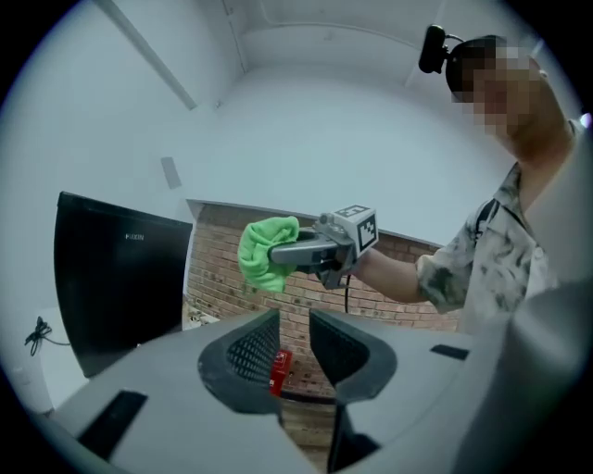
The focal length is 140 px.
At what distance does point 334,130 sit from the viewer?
31.31 inches

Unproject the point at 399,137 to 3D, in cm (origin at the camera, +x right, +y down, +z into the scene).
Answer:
(77.0, -75.2, 76.6)

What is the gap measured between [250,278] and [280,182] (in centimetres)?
70.1

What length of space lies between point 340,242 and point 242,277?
33.91 inches

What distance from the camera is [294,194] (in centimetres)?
76.4

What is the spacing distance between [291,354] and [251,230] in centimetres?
99.6

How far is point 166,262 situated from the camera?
0.358 m

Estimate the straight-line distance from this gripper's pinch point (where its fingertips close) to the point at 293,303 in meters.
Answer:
0.832

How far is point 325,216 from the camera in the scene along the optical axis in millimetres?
253

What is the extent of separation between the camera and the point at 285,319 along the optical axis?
0.847m

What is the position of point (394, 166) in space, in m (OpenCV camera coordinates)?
(0.642, -0.473, 0.749)

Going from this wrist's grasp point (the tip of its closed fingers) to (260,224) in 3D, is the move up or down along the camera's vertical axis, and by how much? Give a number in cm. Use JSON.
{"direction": "up", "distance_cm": 7.2}

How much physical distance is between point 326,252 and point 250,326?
0.516ft

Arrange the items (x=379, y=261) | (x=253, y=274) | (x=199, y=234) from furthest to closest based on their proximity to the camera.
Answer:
(x=199, y=234), (x=379, y=261), (x=253, y=274)

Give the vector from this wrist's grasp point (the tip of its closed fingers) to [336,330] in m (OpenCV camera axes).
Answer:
(0.017, 0.003, -0.035)

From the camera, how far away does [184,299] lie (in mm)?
628

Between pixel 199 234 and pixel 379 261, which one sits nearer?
pixel 379 261

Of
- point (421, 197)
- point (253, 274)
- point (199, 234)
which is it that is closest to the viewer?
point (253, 274)

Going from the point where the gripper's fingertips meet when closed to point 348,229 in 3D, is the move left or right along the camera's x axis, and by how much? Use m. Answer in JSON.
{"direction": "right", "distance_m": 0.074}

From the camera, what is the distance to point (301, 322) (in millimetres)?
836

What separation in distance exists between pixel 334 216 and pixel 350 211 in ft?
0.101

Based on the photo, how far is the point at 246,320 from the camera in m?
0.082

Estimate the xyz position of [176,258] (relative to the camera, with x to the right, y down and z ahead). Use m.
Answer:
(-0.417, 0.072, 0.398)

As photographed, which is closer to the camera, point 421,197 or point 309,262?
point 309,262

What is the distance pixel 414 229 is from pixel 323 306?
755mm

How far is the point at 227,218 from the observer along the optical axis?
95.6 cm
